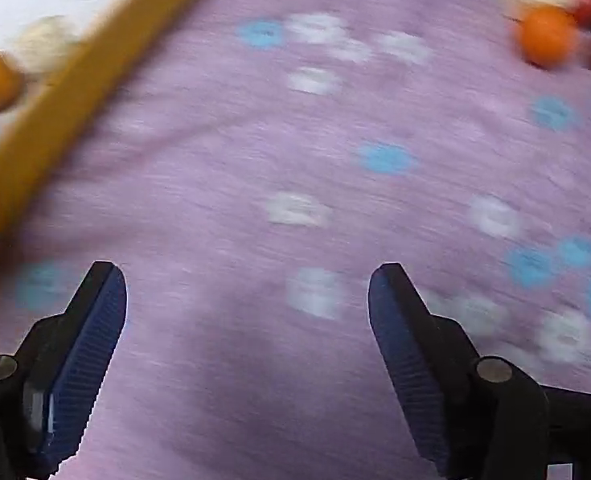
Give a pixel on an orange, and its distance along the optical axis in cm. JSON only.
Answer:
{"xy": [546, 35], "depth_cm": 21.8}

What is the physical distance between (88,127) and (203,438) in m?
0.151

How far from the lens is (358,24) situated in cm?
24.9

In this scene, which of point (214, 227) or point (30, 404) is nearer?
point (30, 404)

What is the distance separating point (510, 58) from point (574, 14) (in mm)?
57

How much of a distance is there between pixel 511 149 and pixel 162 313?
169 mm

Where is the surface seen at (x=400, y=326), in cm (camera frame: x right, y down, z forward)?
(2.2, 1.8, 9.9)

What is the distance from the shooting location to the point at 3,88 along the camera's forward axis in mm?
211

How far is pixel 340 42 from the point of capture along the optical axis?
0.243 metres

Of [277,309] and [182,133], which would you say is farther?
[182,133]

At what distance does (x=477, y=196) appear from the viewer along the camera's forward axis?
0.204 metres

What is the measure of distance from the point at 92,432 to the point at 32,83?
7.27 inches

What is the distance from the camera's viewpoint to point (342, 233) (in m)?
0.196

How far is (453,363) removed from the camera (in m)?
0.085

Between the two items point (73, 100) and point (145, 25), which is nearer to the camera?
point (73, 100)

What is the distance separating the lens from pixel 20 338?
0.172 meters

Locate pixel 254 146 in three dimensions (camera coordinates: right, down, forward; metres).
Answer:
(-0.018, -0.041, 0.214)

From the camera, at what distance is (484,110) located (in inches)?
8.83
